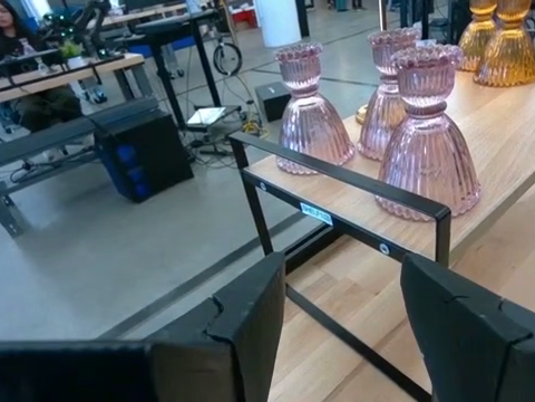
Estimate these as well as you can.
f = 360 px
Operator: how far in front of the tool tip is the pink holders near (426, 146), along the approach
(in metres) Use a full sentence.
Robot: Projected onto the approach axis, the distance from the fingertips to the pink holders near (426, 146) comes to 0.127 metres.
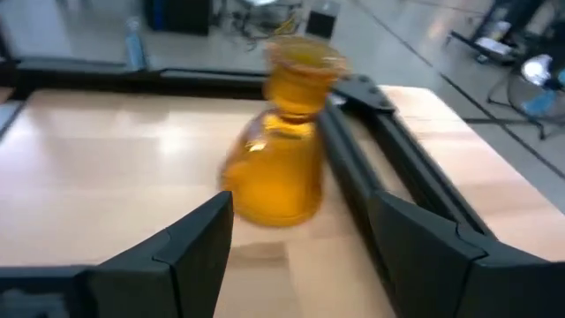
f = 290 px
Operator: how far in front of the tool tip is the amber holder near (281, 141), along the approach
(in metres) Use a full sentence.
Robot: Projected onto the approach axis, the distance from the fingertips to the amber holder near (281, 141) comes to 0.049 metres.
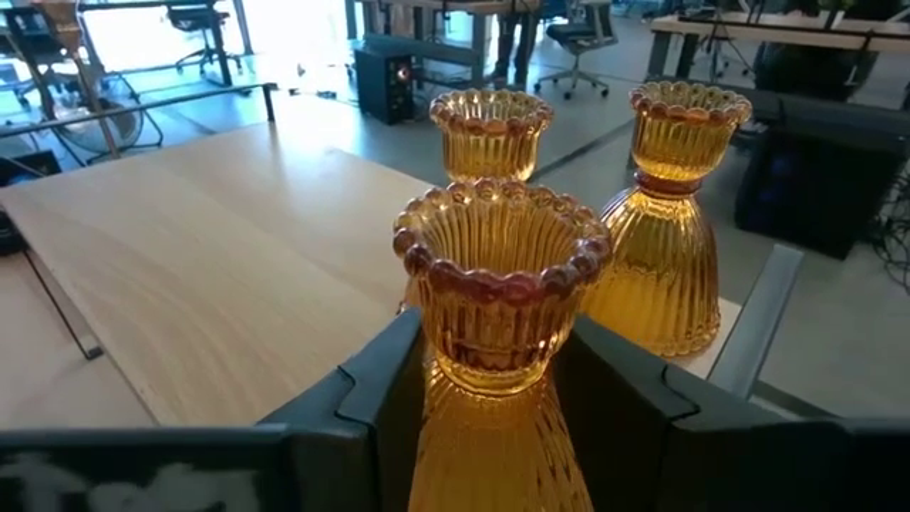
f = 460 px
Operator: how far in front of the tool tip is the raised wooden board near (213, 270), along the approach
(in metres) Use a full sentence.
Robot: Projected onto the approach axis, the distance from the fingertips to the raised wooden board near (213, 270) comes to 0.110 metres.
